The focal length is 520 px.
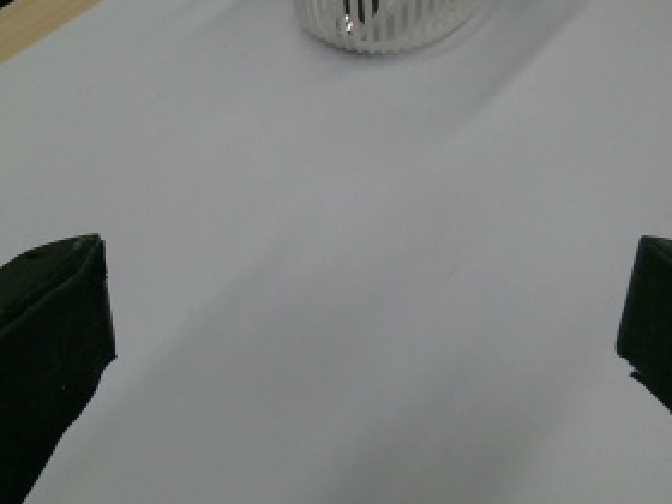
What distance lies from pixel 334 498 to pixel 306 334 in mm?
61

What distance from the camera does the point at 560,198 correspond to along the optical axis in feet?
0.76

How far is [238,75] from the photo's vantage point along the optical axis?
294mm

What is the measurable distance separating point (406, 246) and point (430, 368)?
0.06 meters

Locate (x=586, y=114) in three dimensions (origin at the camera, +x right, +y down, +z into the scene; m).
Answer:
(0.123, -0.068, 0.255)

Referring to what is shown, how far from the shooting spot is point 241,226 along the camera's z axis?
239mm

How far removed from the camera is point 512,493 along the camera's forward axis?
6.81 inches

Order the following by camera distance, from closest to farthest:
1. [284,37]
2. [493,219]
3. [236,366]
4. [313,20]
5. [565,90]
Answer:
1. [236,366]
2. [493,219]
3. [565,90]
4. [313,20]
5. [284,37]

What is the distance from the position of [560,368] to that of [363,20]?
7.55 inches

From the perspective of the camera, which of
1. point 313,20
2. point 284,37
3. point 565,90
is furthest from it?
point 284,37

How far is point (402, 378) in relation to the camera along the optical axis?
7.73 inches

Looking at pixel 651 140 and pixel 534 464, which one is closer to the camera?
pixel 534 464

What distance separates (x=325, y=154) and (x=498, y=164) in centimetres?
8.2

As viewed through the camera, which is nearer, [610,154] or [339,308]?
[339,308]

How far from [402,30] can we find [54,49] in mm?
218

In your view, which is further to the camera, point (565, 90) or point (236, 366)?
point (565, 90)

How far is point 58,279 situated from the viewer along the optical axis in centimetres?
7.7

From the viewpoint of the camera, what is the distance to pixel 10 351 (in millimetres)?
65

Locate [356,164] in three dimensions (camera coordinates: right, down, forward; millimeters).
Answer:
(10, -42, 252)

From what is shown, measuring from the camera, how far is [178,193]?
25.3 cm

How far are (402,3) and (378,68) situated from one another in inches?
1.49

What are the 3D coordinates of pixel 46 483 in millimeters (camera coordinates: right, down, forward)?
(-106, 85, 187)

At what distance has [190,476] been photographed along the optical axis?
184mm
